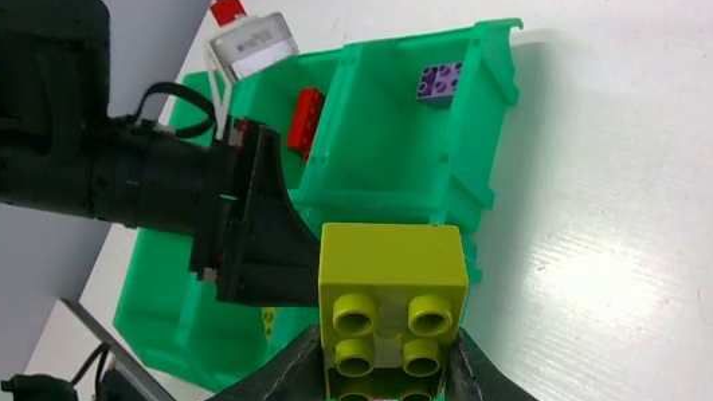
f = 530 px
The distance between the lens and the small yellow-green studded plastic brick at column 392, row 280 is 11.7 centimetres.
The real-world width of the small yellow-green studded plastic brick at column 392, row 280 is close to 3.3 centimetres.
